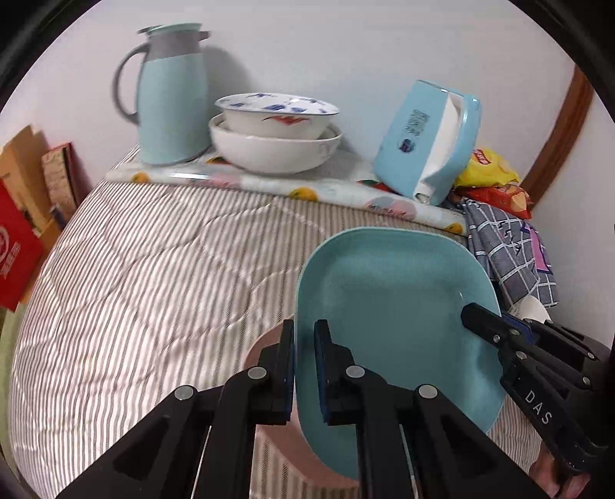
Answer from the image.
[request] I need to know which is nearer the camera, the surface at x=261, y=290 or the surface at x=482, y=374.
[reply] surface at x=482, y=374
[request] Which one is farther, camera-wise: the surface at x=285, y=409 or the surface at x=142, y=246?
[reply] surface at x=142, y=246
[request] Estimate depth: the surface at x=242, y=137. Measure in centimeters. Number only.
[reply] 23.7
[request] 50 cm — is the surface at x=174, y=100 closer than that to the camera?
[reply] Yes.
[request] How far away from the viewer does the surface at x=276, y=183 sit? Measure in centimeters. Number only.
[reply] 29.1
